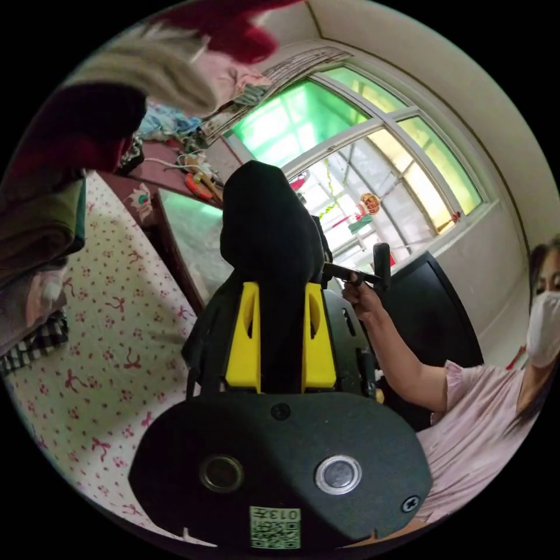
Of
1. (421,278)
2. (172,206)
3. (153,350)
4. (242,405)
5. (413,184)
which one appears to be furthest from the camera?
(413,184)

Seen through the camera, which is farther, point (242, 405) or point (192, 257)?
point (192, 257)

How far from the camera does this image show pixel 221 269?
0.45 m

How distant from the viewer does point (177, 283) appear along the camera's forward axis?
0.34 metres

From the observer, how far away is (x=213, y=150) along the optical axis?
969 millimetres

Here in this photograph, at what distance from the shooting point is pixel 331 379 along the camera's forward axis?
62mm

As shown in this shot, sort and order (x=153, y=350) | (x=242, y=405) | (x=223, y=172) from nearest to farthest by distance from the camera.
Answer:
1. (x=242, y=405)
2. (x=153, y=350)
3. (x=223, y=172)

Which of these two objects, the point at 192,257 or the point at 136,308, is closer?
the point at 136,308

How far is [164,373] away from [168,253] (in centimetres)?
28.3

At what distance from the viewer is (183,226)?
0.39 metres

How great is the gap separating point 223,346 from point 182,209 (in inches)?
19.68

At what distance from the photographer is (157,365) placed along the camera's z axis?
181 mm

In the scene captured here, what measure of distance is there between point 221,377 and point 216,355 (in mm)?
12

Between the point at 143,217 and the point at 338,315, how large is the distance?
2.048ft

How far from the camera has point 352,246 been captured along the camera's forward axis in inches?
116.37

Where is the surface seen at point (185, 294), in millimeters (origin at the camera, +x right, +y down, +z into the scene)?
(-226, 22, 339)

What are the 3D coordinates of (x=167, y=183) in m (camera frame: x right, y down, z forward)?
(-0.516, -0.452, 0.543)

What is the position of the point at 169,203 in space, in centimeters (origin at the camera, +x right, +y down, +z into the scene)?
(-32.0, -22.9, 36.4)

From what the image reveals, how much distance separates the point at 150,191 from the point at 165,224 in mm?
308

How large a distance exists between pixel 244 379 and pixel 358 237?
3263 mm

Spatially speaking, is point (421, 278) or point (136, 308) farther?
point (421, 278)

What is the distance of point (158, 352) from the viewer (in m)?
0.19

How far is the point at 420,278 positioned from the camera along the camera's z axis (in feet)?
2.30
